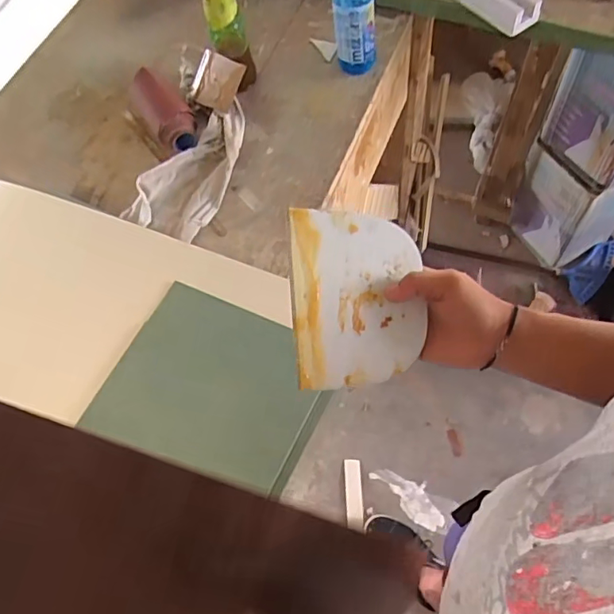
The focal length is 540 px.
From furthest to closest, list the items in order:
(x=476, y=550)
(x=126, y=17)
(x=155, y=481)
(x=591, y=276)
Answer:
(x=591, y=276)
(x=126, y=17)
(x=155, y=481)
(x=476, y=550)

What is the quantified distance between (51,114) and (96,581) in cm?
73.7

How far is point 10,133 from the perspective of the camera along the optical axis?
874 millimetres

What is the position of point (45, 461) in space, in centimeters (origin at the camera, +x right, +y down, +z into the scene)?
(-16.5, 9.9, 34.9)

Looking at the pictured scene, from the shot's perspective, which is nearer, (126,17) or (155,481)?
(155,481)

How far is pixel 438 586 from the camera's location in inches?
44.39

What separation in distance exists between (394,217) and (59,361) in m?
1.00

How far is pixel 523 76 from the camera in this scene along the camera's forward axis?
1247 millimetres

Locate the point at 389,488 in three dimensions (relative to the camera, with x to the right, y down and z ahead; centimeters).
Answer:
(21.9, 48.0, 136.9)

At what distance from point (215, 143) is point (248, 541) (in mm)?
563

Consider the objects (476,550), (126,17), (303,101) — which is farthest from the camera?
(126,17)

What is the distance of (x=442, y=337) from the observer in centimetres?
45.4

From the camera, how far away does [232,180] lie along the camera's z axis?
82.2cm

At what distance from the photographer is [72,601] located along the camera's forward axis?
1.255 feet

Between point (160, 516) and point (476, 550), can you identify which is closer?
point (476, 550)

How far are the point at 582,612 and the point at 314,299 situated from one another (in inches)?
11.27

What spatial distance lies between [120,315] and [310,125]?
413 mm

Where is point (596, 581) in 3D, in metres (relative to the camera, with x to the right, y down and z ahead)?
(0.136, 0.130, 0.235)

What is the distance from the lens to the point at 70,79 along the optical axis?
1033mm

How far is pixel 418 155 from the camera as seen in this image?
1.29m

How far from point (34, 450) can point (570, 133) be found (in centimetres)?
139.8

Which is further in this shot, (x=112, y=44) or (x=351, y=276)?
(x=112, y=44)

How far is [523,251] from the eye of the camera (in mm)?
1679
